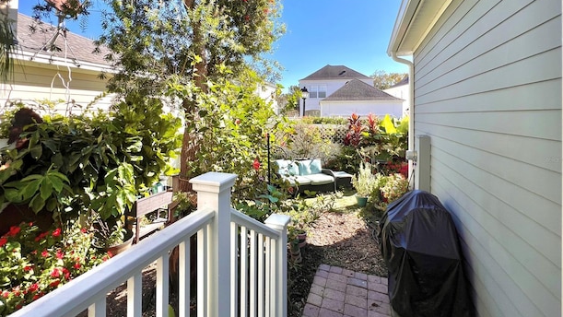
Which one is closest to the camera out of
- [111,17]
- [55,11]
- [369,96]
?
[55,11]

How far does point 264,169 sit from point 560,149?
2.45 meters

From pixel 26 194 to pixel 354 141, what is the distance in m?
8.30

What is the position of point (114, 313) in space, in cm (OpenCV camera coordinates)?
(-168, 156, 281)

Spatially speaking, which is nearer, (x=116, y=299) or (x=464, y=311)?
(x=464, y=311)

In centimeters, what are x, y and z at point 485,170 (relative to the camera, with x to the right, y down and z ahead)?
(156, 9, 217)

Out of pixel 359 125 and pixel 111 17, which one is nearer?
pixel 111 17

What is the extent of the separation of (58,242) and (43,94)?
2296 millimetres

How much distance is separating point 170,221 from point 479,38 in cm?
345

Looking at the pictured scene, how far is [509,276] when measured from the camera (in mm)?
1776

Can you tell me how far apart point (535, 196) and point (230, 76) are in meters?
3.08

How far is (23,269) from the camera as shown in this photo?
7.54 ft

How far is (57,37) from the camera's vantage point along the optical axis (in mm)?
2499

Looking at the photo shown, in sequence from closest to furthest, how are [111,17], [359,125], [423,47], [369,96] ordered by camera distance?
[111,17] < [423,47] < [359,125] < [369,96]

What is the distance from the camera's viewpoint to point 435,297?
7.83 ft

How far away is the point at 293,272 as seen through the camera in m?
3.40

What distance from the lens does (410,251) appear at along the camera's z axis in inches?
94.1

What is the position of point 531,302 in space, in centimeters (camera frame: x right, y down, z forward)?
(136, 78, 154)

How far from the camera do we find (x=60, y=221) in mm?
1493

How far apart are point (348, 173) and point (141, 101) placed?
7139 millimetres

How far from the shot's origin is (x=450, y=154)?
3.11 meters

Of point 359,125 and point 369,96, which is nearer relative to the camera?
point 359,125

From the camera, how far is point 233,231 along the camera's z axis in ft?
4.99
